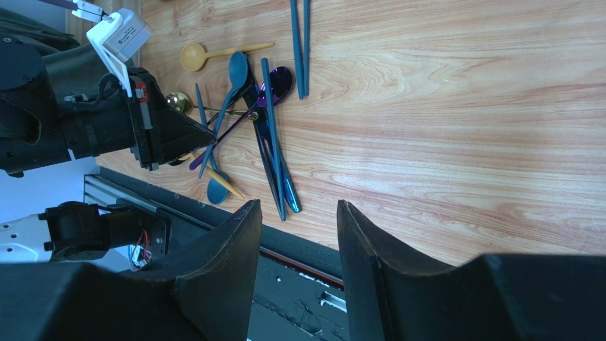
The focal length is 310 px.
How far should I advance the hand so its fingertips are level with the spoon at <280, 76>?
Looks like 22.1 cm.

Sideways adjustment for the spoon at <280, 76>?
Best guess: 2.1 cm to the left.

